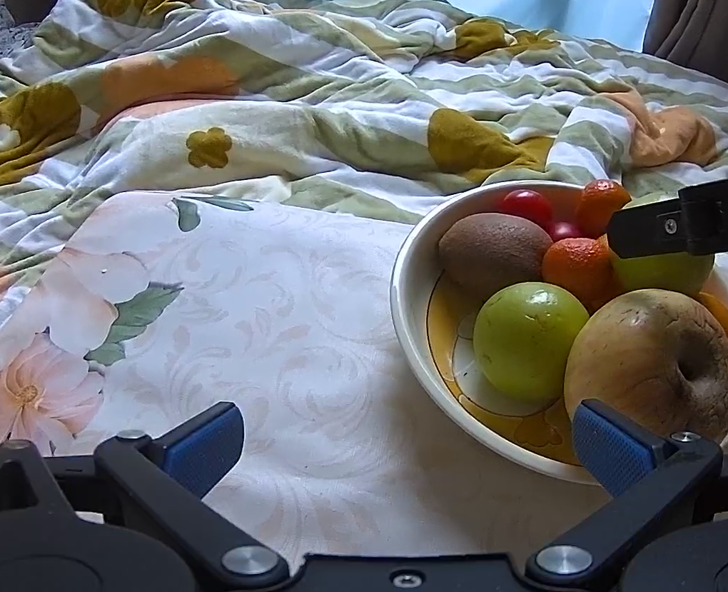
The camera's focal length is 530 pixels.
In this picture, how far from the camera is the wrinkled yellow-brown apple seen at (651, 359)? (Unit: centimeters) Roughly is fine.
16 cm
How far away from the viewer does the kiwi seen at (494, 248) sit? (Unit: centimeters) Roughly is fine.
26 cm
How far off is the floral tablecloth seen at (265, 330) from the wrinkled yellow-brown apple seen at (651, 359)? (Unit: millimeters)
191 mm
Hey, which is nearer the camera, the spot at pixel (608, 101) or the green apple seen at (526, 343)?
the green apple seen at (526, 343)
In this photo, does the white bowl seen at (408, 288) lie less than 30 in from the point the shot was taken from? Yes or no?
yes
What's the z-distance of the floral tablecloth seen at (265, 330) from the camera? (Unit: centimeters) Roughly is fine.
28 cm
